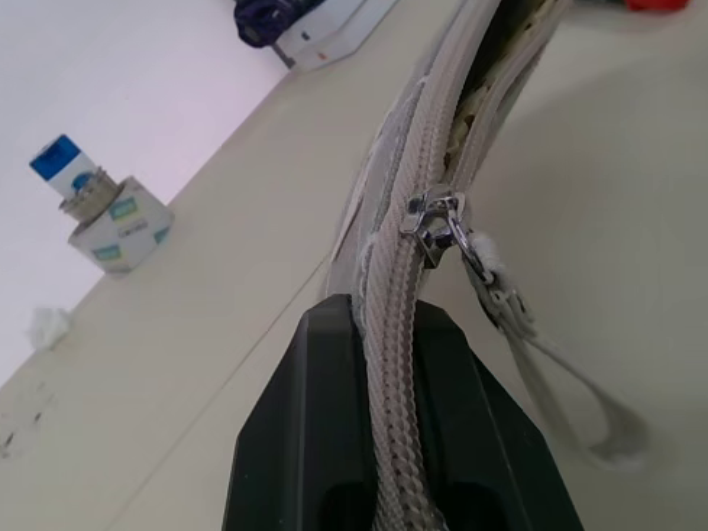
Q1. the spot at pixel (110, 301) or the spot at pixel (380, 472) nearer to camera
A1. The spot at pixel (380, 472).

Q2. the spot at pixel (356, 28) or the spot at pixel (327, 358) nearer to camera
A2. The spot at pixel (327, 358).

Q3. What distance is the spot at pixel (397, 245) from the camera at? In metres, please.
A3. Around 0.079 m.

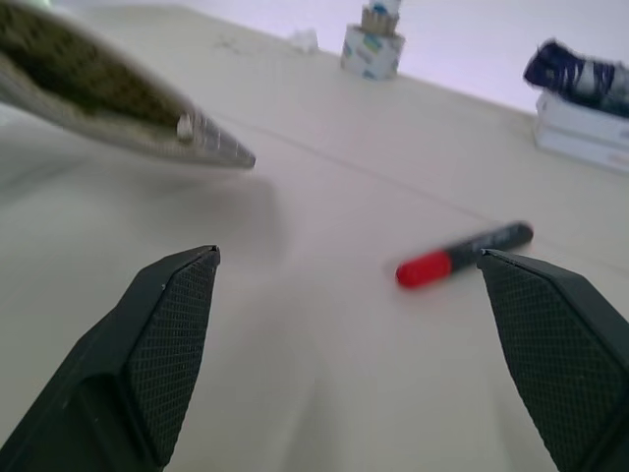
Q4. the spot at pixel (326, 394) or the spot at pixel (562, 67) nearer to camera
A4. The spot at pixel (326, 394).

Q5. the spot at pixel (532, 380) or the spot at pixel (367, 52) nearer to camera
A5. The spot at pixel (532, 380).

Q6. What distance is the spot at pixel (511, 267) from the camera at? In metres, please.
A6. Around 0.087 m.

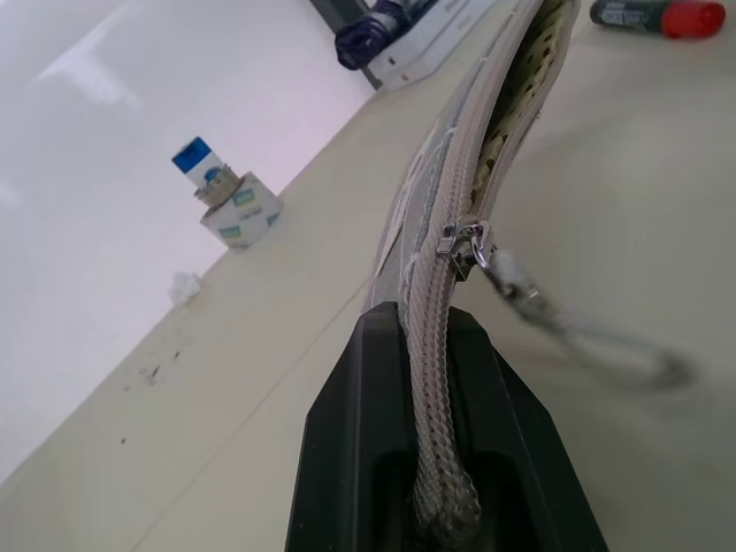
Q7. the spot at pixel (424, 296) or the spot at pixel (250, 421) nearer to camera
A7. The spot at pixel (424, 296).

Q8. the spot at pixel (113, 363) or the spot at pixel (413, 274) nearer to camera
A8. The spot at pixel (413, 274).

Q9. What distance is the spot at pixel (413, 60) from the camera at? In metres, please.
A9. Around 0.534 m.

